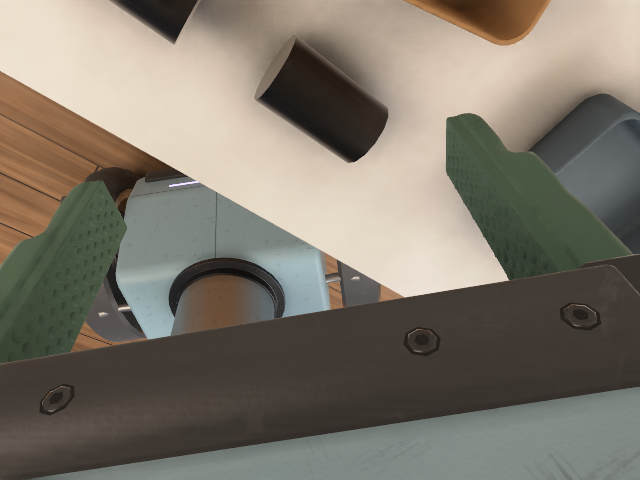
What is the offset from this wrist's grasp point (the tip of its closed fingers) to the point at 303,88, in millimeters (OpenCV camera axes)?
(7, -41, 36)

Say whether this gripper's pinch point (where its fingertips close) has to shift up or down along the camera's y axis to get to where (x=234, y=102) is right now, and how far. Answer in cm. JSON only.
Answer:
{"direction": "up", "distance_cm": 4.6}

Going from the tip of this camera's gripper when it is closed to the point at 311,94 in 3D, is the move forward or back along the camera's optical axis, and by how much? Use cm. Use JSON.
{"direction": "forward", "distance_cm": 3.7}

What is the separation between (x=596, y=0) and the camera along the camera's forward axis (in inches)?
8.05

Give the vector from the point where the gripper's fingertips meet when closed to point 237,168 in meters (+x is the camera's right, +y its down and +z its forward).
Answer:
(-0.030, -0.017, 0.093)

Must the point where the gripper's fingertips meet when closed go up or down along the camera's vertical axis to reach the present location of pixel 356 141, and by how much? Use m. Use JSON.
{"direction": "up", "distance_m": 0.022}

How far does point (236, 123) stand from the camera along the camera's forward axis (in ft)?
0.749

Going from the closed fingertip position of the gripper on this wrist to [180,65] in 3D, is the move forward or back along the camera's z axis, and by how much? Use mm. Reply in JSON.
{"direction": "forward", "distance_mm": 59}

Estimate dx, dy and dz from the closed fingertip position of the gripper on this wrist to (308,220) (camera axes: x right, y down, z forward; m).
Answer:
(0.007, 0.010, 0.117)

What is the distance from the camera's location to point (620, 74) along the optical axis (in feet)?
0.742

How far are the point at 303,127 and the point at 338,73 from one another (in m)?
0.027

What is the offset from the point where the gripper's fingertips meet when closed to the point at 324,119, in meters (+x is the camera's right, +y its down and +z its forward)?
(0.016, -0.030, 0.044)

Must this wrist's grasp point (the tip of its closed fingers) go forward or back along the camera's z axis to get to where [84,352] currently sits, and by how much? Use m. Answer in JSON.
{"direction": "back", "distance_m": 0.082}

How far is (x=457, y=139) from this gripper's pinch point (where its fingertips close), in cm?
5.7

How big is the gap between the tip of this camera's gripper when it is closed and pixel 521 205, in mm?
78

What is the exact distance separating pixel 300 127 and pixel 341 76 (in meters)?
0.028

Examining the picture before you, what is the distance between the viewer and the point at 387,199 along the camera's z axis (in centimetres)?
26.2

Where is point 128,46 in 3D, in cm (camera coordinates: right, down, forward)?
(-8.5, -8.6, 20.3)

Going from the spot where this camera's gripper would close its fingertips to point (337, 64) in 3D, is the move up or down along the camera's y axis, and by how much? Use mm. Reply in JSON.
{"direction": "up", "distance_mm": 61}

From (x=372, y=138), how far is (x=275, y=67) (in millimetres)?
51
